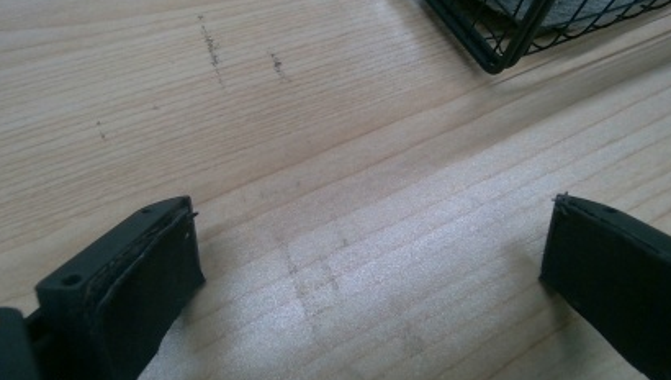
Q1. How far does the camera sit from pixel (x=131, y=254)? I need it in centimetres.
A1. 6.2 cm

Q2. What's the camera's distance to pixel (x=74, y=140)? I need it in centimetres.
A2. 11.9 cm

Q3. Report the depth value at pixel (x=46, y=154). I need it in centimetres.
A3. 11.7 cm

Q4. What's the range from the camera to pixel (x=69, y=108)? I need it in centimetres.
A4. 12.5 cm

